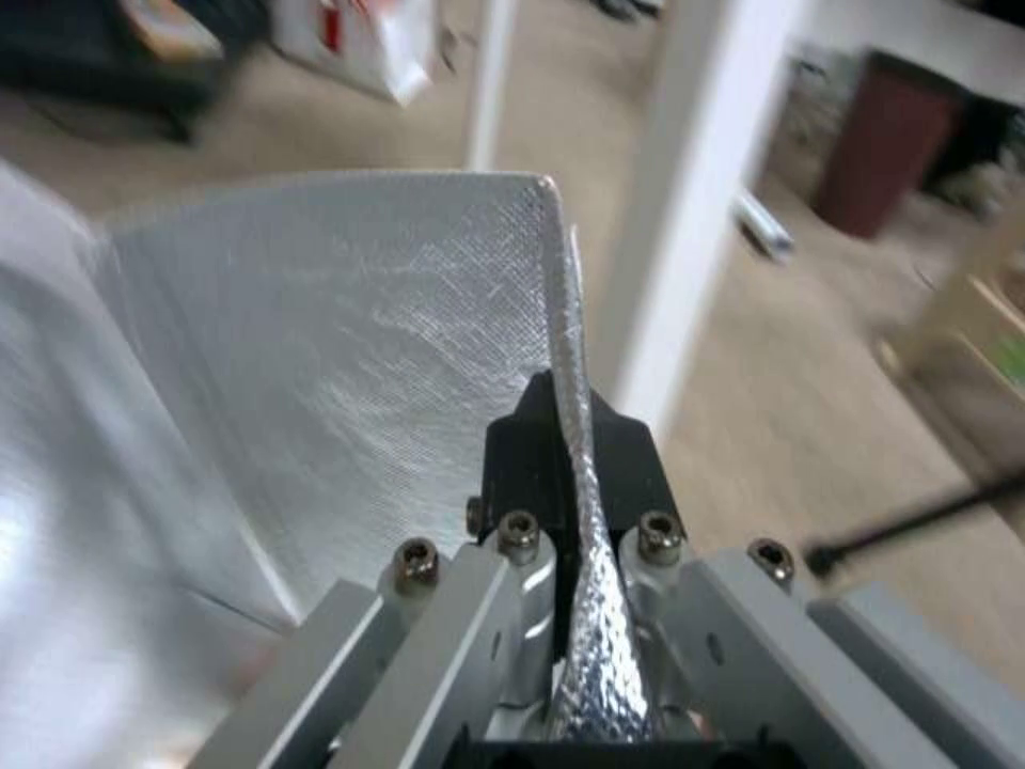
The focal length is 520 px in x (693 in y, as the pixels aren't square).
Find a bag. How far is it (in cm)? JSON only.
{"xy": [375, 44], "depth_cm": 105.6}
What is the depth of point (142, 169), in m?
0.737
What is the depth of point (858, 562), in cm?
51.8
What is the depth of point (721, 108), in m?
0.179
